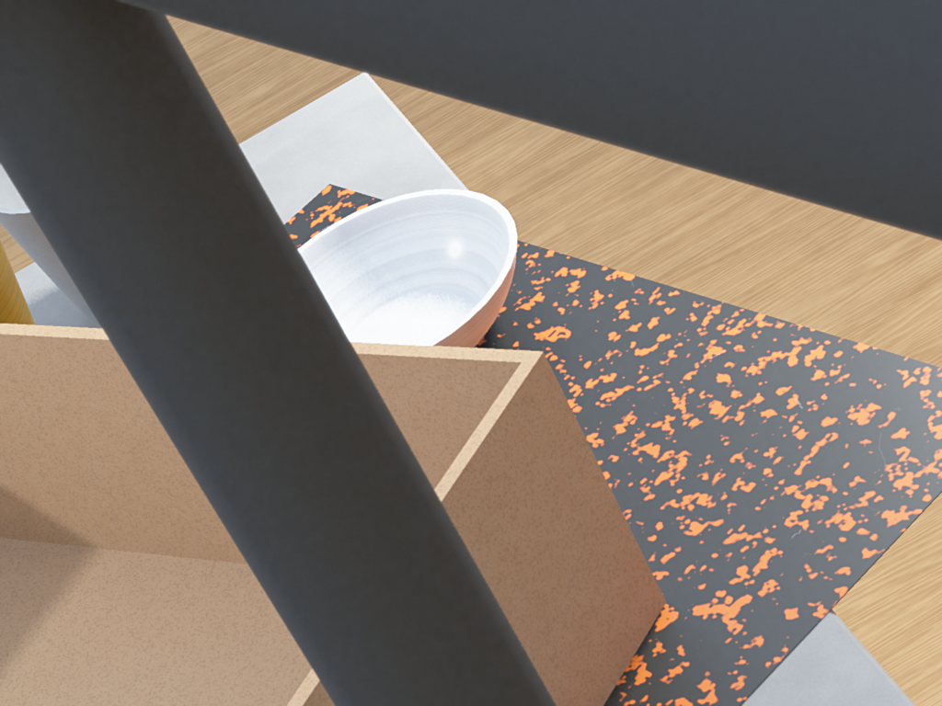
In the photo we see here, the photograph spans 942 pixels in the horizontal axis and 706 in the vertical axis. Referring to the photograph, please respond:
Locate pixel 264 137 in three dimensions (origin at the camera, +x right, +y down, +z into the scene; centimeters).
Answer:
(-9.6, -10.0, 153.7)

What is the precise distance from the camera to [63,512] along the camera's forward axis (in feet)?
4.34

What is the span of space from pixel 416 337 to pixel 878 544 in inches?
10.66

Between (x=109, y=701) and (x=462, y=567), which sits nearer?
(x=462, y=567)

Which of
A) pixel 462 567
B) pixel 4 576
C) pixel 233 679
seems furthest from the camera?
pixel 4 576

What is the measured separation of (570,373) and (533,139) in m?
1.90

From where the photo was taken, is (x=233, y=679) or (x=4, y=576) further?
(x=4, y=576)

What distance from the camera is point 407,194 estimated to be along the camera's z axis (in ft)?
4.54

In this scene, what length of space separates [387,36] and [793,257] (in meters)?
2.33

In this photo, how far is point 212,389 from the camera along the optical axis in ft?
2.13

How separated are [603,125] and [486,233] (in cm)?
80.4

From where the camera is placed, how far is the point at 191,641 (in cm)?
125.7

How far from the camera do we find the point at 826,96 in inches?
21.00

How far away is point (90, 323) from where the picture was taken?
1.47 m

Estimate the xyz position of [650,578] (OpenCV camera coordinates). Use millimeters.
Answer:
(63, 80, 1163)

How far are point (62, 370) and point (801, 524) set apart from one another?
287 mm

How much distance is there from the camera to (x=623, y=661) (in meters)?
1.15

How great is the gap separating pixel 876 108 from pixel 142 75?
0.15 metres

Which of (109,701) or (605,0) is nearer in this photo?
(605,0)

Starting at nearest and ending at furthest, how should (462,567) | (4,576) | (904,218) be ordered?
(904,218)
(462,567)
(4,576)

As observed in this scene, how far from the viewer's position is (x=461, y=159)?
3.21m

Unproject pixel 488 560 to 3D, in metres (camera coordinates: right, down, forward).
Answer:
(0.006, 0.068, 1.086)

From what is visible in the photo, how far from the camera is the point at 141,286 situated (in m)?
0.64
